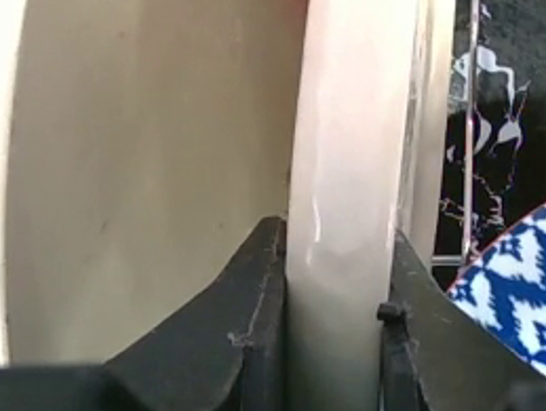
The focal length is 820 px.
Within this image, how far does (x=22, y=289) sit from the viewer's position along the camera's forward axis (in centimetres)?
12.3

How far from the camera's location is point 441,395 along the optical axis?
0.242 ft

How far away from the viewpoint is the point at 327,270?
4.34 inches

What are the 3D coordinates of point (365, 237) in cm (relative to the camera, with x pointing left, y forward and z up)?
(-1.2, 10.9, -0.4)

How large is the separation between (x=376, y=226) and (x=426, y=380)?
3.2 cm

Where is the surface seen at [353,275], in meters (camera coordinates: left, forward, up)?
(-0.011, 0.110, -0.009)

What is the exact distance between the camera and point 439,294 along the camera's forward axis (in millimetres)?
105

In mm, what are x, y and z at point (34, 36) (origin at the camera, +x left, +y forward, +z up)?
(34, 120, 24)

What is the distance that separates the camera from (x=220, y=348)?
0.292 ft

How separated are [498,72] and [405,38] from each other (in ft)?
0.705

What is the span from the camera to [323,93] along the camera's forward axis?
10.7cm

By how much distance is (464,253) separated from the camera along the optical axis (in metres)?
0.323

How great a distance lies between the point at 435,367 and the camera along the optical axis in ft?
0.271

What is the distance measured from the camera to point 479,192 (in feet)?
1.043
